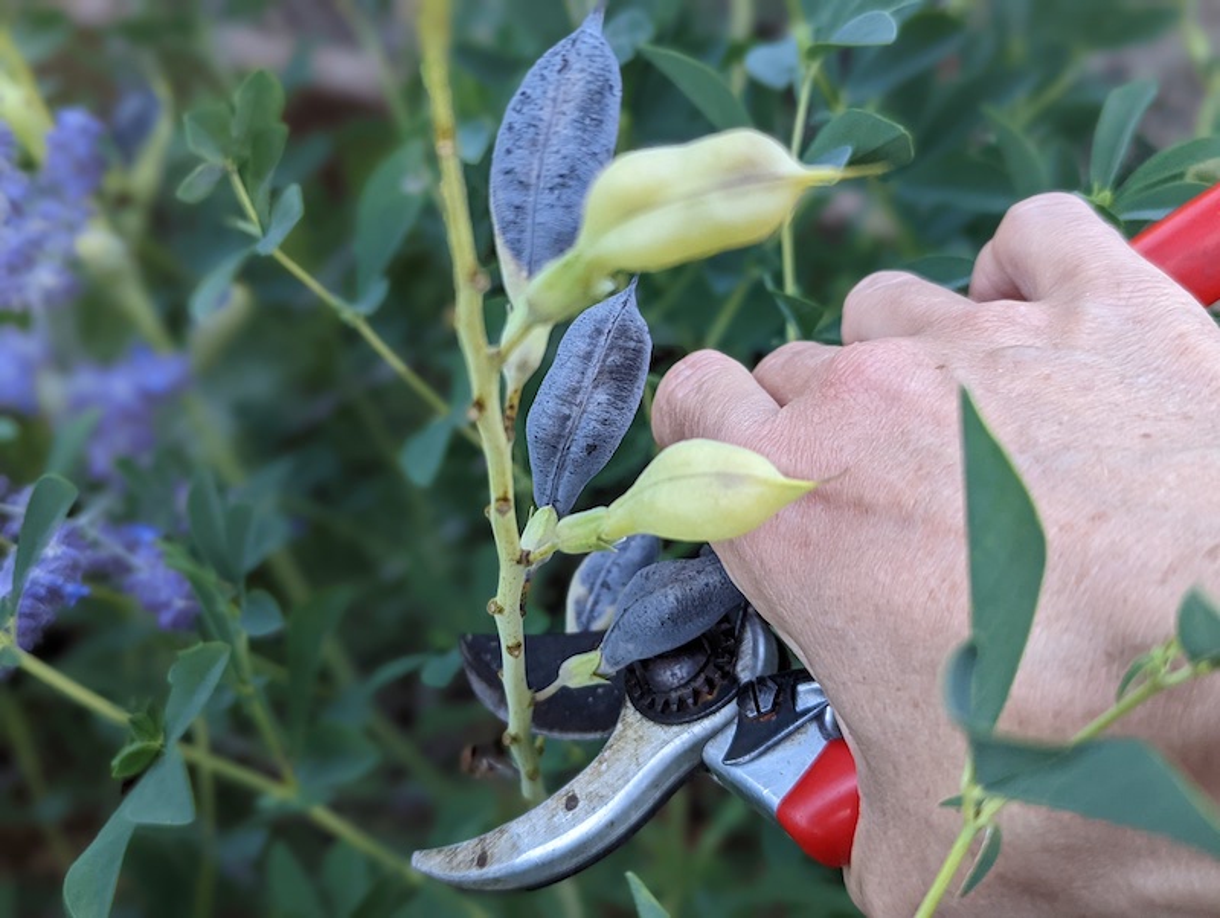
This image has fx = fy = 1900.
Give me the longest visible dimension of the green leaf at pixel (x=998, y=563). Use m. No need to be exact. Tell me briefly. 0.05 metres end to end.
Work out how long the gray seed pod at pixel (x=586, y=400) is. Use m. No need to be exact. Tell me briefly. It's 0.04 metres long.
distance from camera to the plant stem at pixel (x=223, y=767)? Use m. No need to be exact. Tell me briefly. The camera is 0.41 metres from the plant stem at pixel (x=223, y=767).
Of the gray seed pod at pixel (x=586, y=400) and the dried seed pod at pixel (x=677, y=211), which is a longer way from the camera? Tell me briefly. I'd go with the gray seed pod.
Out of the curved metal blade at pixel (x=595, y=798) and the green leaf at pixel (x=998, y=563), which is closer in? Tell me briefly. That's the green leaf.
What size is the curved metal blade at pixel (x=595, y=798) along its longest edge? Use m. No need to be exact. Tell me briefly. I'd put the curved metal blade at pixel (x=595, y=798) at 0.07 metres.
